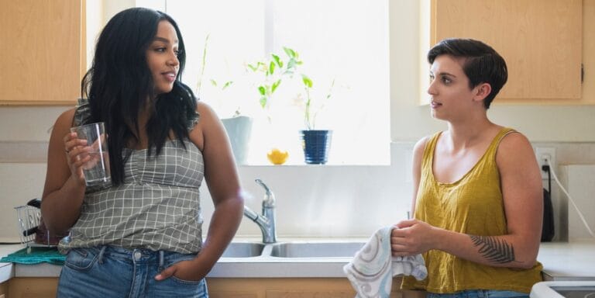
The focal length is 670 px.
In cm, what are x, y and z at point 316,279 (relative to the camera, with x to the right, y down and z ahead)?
(6, 39, 198)

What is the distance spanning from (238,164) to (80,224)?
963 mm

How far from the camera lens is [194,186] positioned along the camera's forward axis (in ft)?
5.88

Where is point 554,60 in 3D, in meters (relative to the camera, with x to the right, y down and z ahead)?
(0.87, -0.30, 2.25)

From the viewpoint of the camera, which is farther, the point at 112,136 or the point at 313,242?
the point at 313,242

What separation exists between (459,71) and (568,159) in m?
1.01

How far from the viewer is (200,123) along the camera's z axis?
1.83 m

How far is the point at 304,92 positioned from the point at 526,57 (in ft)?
3.03

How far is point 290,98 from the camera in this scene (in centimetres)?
281

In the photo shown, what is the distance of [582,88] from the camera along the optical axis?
2.28 metres

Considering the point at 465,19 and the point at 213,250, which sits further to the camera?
the point at 465,19

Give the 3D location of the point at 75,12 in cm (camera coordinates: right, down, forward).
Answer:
(-77, -47, 231)

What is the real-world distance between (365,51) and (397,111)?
40cm

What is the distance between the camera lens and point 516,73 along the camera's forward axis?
2.26 m

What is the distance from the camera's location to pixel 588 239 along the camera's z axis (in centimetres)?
244

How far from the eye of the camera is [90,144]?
5.19 feet

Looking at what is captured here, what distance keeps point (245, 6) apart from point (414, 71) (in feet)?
2.68

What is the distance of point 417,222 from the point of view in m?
1.71

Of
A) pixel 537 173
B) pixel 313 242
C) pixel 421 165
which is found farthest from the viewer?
pixel 313 242

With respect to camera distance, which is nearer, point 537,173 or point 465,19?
point 537,173

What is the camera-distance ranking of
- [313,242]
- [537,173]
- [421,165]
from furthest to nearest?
[313,242] → [421,165] → [537,173]

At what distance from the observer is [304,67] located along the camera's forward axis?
290 cm

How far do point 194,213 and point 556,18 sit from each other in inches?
54.3
